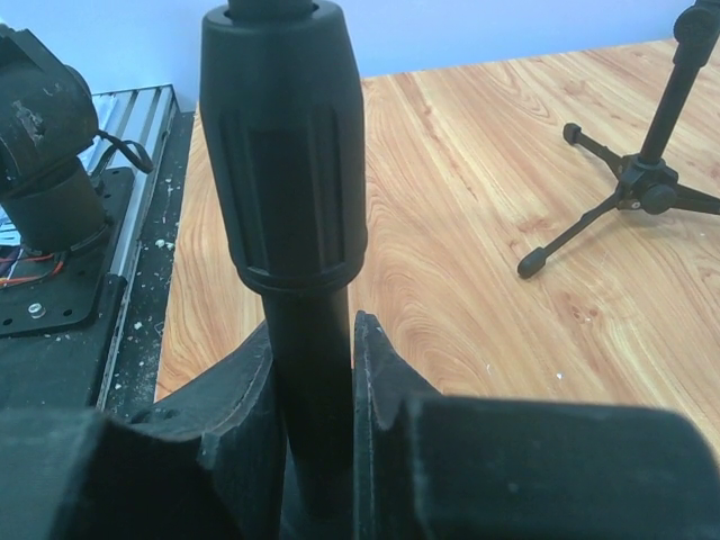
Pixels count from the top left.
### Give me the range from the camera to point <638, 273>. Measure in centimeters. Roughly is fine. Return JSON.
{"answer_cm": 34}

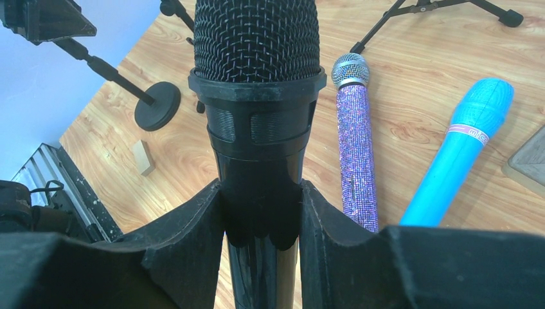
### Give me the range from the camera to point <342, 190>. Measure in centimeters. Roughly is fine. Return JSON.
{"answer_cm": 32}

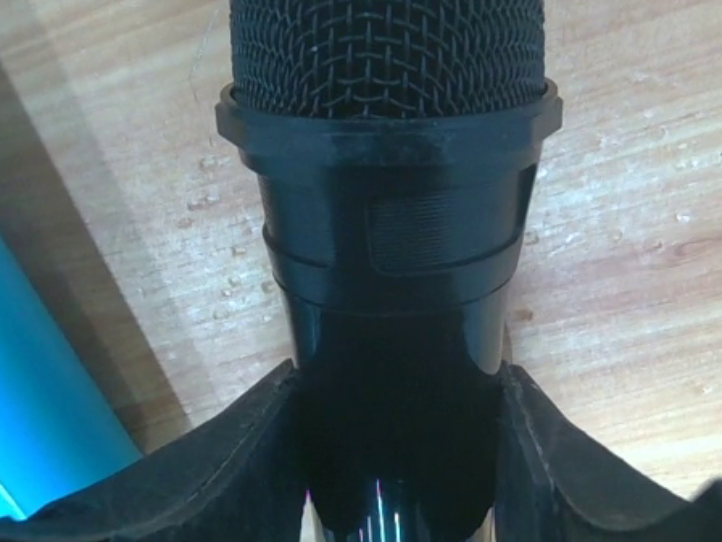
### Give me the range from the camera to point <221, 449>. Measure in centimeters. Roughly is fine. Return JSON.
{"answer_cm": 10}

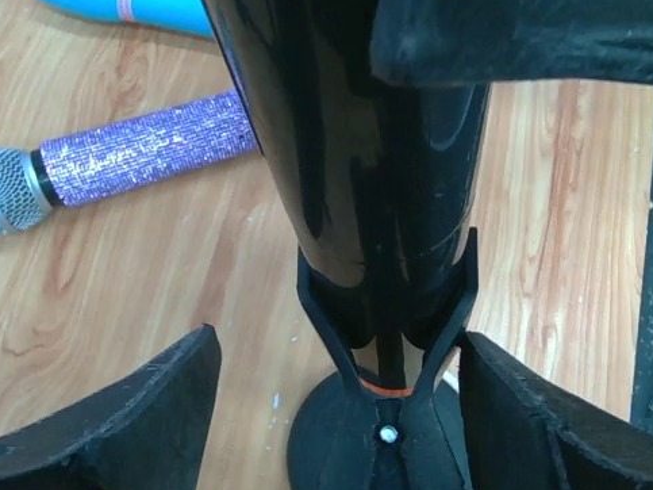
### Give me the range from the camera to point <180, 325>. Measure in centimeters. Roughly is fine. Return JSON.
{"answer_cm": 35}

